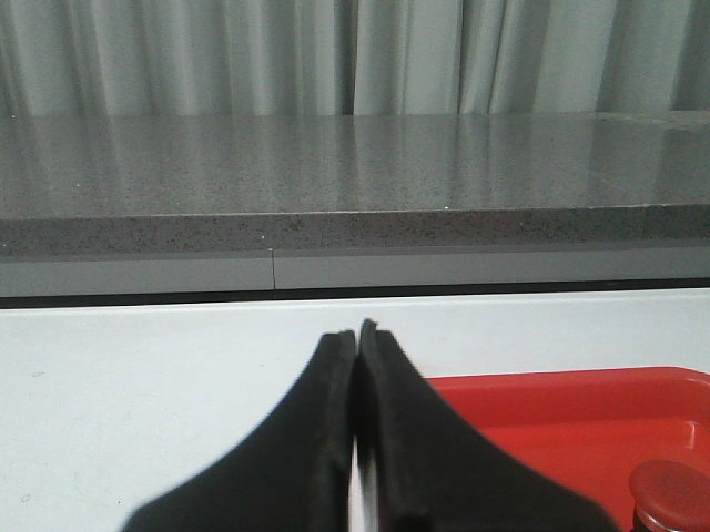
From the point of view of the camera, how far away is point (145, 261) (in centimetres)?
55.0

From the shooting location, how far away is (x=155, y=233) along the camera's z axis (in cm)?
53.3

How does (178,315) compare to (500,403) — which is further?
(178,315)

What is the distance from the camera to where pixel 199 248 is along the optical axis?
21.35 inches

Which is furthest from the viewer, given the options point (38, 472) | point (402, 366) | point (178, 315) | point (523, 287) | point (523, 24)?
point (523, 24)

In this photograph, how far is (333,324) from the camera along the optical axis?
525 mm

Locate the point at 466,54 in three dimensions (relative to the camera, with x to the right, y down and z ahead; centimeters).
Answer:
(21.9, -36.9, 108.1)

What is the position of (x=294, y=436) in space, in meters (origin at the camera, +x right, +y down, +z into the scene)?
(-0.009, 0.027, 0.077)

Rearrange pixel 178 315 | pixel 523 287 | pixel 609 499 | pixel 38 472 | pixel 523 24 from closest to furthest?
pixel 609 499, pixel 38 472, pixel 178 315, pixel 523 287, pixel 523 24

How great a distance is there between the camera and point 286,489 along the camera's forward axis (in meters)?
0.064

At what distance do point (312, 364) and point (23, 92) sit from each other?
120.2 cm

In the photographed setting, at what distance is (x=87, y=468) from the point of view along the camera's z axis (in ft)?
1.173

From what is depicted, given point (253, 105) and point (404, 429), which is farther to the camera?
point (253, 105)

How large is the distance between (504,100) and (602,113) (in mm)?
194

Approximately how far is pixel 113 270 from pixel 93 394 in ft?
0.526

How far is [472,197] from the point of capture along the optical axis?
0.573 m

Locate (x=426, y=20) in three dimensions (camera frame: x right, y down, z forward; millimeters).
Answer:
(135, -422, 1044)

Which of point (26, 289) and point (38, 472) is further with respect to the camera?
point (26, 289)

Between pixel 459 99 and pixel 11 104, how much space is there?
2.970 ft

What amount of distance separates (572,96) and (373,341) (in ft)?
3.820

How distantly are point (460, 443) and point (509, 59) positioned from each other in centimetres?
111.2

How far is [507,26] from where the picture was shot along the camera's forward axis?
1.052m

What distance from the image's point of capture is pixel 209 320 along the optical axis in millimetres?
530
